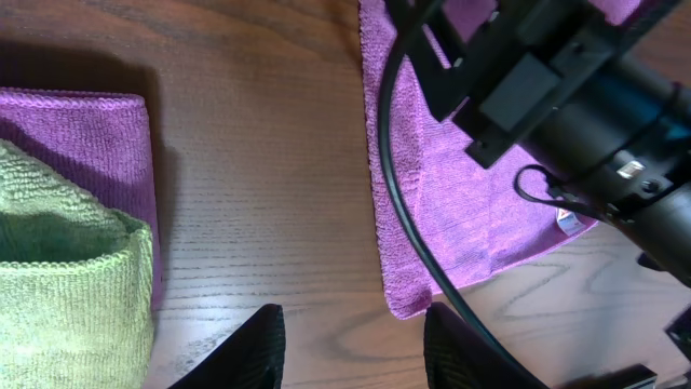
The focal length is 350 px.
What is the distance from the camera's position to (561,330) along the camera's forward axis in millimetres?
426

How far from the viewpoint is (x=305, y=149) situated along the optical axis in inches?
9.16

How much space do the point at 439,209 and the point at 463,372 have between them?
0.776ft

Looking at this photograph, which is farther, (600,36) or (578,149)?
(578,149)

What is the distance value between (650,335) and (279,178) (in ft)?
2.058

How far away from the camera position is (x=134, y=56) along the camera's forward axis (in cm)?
18.2

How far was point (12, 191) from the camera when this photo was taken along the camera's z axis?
132 millimetres

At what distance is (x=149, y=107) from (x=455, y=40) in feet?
0.556

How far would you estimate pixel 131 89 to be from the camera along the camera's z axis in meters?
0.185

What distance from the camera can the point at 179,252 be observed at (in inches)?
8.71

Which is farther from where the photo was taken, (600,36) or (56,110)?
(56,110)

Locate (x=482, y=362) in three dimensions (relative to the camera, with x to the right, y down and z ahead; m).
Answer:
(0.024, 0.030, 0.062)

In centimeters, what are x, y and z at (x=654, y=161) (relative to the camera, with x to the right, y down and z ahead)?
(11.8, -1.3, 13.3)

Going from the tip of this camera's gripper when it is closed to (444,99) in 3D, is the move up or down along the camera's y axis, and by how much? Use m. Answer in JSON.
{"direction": "up", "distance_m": 0.075}

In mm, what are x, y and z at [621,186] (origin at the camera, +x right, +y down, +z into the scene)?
(112, -4, 142)

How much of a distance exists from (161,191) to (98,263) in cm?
7.4

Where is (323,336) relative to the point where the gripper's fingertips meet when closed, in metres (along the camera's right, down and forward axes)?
(-0.019, 0.081, 0.191)

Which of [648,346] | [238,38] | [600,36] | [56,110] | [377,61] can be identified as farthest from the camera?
[648,346]

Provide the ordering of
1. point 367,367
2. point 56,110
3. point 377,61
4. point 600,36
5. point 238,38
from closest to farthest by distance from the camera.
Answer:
point 600,36
point 56,110
point 238,38
point 377,61
point 367,367

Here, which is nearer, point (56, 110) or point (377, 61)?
point (56, 110)

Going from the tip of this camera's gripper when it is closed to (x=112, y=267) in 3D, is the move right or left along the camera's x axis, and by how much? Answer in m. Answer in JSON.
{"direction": "left", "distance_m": 0.096}

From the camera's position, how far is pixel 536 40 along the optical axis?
0.409ft

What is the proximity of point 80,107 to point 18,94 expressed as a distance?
0.062 ft

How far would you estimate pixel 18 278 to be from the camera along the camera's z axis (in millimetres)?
129

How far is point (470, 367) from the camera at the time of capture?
61mm

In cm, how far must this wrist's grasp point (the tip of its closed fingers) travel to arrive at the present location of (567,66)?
10.9

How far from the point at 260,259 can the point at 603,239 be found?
38.7cm
